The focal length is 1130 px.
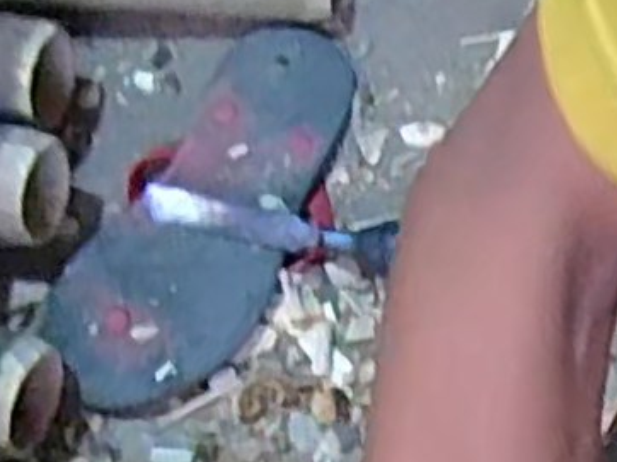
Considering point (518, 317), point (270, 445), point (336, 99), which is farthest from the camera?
point (336, 99)

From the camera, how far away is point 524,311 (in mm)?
272

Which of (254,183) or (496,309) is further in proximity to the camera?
(254,183)

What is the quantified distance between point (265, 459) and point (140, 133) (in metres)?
0.20

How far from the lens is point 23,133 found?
0.58 metres

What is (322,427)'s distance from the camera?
0.55 meters

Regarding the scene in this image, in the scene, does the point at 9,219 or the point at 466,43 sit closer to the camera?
the point at 9,219

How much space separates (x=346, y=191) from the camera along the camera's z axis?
0.61m

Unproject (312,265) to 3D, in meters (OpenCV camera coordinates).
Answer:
(0.002, 0.018, 0.587)

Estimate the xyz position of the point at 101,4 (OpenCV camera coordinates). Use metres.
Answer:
(-0.118, -0.129, 0.646)

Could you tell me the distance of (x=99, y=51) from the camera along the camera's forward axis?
2.172 feet

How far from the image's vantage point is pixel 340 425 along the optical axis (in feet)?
1.81

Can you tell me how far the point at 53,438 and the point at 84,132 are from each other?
0.594ft

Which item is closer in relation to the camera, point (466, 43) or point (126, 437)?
point (126, 437)

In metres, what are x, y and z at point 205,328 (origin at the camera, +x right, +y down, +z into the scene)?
(-0.051, 0.048, 0.561)

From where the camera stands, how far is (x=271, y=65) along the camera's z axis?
628 millimetres

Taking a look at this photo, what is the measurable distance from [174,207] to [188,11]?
5.02 inches

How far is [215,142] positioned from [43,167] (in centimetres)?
9.1

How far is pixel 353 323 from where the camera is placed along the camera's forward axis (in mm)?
574

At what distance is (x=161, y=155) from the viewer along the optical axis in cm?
62.7

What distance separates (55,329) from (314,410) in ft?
0.45

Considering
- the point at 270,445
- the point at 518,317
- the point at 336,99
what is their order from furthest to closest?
the point at 336,99 → the point at 270,445 → the point at 518,317

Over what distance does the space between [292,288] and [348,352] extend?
45 millimetres
